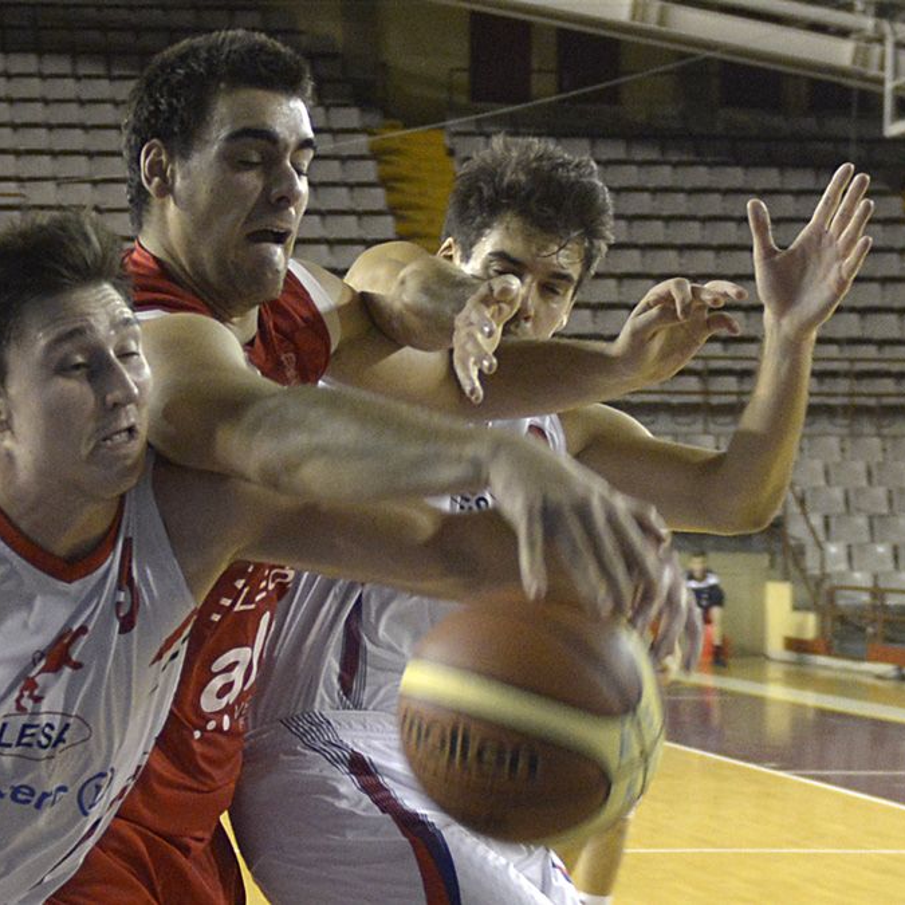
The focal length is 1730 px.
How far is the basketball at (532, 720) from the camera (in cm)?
210.9
